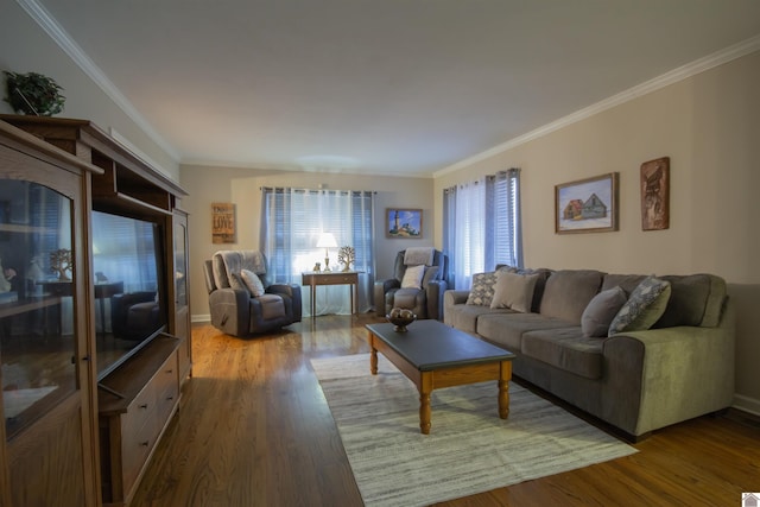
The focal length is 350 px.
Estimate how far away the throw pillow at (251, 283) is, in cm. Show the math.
Endpoints: (244, 268), (261, 296)
Real size ≈ 40.5 cm
Size in the image = √((261 − 244)² + (296 − 268)²) = 33 px
Depth = focal length × real size ÷ size in the image = 350 × 40.5 ÷ 33 = 429.5 cm
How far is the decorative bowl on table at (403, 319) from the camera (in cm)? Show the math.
Endpoints: (413, 311), (395, 329)
Real size ≈ 19.3 cm
Size in the image = √((413 − 395)² + (329 − 311)²) = 25 px
Depth = focal length × real size ÷ size in the image = 350 × 19.3 ÷ 25 = 270.2 cm
